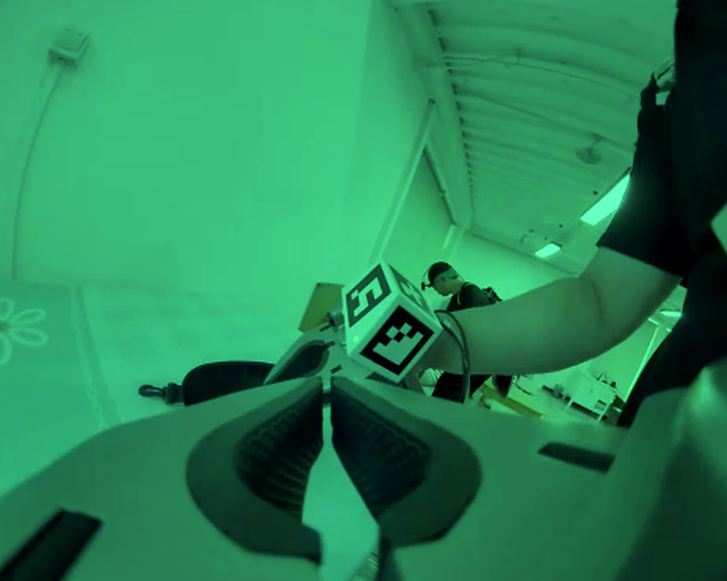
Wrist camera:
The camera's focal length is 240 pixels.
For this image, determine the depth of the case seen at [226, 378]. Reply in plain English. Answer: From where the picture was taken, the case seen at [226, 378] is about 0.28 meters away.
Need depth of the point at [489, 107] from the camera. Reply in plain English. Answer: From where the picture was taken, the point at [489, 107] is about 1.63 meters away.
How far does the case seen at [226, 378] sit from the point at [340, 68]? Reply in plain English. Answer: From the point at [340, 68] to the case seen at [226, 378] it is 1.20 meters.
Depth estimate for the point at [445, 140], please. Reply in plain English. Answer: The range from the camera to the point at [445, 140] is 2.06 meters.
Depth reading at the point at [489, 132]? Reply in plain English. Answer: From where the picture was taken, the point at [489, 132] is about 1.96 meters away.
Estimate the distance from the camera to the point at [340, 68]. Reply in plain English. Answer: Seen from the camera, the point at [340, 68] lies at a depth of 0.77 meters.
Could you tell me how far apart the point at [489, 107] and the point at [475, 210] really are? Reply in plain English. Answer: Between the point at [489, 107] and the point at [475, 210], the distance is 2.42 meters.
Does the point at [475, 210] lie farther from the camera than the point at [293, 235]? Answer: Yep.
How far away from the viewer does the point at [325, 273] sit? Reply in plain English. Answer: The camera is separated from the point at [325, 273] by 1.34 meters.
